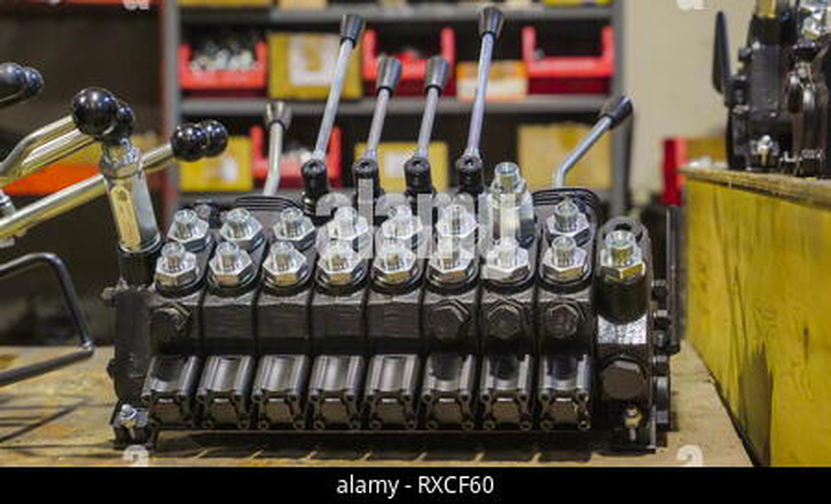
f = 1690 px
Q1. How far from the camera would you say the metal nut located at (621, 257) is, in metres? Answer in a sentence.
A1. It's about 1.39 metres away.

Q2. need width of the chrome hydraulic fitting located at (510, 205)
Use metres. Tell me briefly.
A2. Roughly 0.04 metres.

Q3. Tell me how long the control lever located at (325, 128) is, end to end. Use metres. Answer in a sentence.
A3. I'd guess 0.19 metres.

Q4. nearer the camera? the hexagonal fitting located at (506, 263) or the control lever located at (325, 128)
Tell me briefly.
A4. The hexagonal fitting.

Q5. What's the length of the vector from the chrome hydraulic fitting located at (510, 205) to the yellow storage bin located at (401, 156), in metres? Tell me briefly.
A5. About 1.76 metres.

Q6. Pick the farther one: the metal lever rod located at (276, 143) or the yellow storage bin located at (401, 156). Answer in a sentence.
A6. The yellow storage bin is further away.

Q7. width of the metal nut located at (621, 257), in metres? Tell me briefly.
A7. About 0.03 metres, judging by the image.

